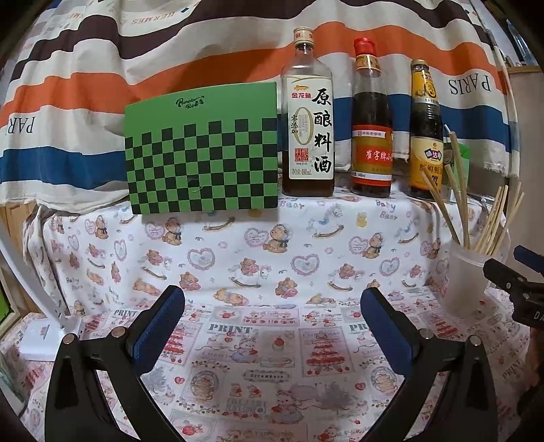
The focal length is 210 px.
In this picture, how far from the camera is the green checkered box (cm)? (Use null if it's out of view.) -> 19.2cm
